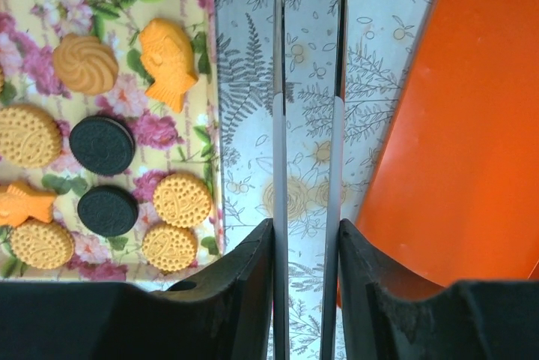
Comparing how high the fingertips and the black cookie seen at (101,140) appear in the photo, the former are lower.
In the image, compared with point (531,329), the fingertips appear higher.
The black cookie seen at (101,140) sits 7.5 inches from the gripper's fingertips.
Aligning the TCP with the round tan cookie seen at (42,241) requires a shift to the left.
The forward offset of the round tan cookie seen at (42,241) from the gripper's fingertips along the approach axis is 2.3 inches.
